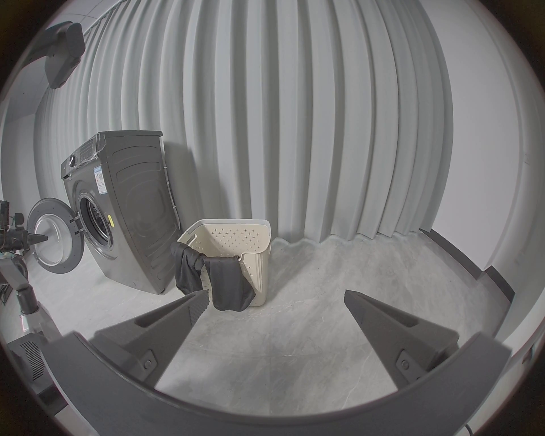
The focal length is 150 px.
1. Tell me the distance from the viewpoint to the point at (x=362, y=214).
106.3 centimetres
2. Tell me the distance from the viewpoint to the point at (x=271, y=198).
95.7 centimetres
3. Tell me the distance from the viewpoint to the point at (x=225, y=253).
79.8 centimetres
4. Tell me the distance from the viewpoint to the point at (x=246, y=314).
60.4 centimetres
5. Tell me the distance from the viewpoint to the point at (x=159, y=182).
68.3 centimetres
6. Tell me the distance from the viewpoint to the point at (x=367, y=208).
102.2 centimetres
